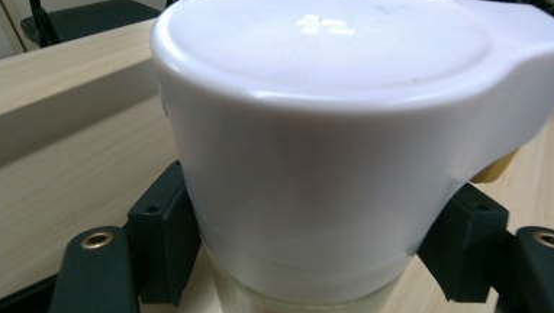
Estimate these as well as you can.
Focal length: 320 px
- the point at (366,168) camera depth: 0.05 meters
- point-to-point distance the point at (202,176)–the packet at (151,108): no packet visible
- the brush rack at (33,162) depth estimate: not in frame
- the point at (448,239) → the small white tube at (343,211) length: not in this picture
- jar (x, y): (312,197)
